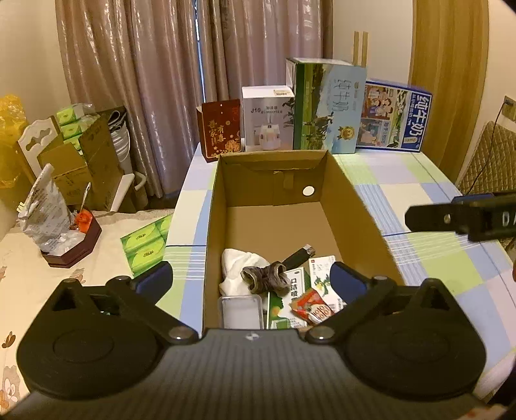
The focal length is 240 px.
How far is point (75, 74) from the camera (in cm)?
118.3
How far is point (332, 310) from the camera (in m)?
0.26
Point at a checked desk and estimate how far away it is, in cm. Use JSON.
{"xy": [419, 181], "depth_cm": 57.6}
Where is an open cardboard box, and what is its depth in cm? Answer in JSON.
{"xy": [361, 207], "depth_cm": 32.2}
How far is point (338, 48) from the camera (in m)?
1.14
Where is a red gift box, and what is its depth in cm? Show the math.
Position in the image: (221, 129)
Opposite edges: (199, 132), (240, 128)
Size in pixels = sqrt((240 - 199)^2 + (132 - 128)^2) = 41 px
Physical size ≈ 11.3 cm
Depth = focal length * physical size / size in pixels = 240 * 11.3 / 41 = 66.1 cm
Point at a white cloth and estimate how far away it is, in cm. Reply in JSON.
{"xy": [240, 262], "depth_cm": 34.2}
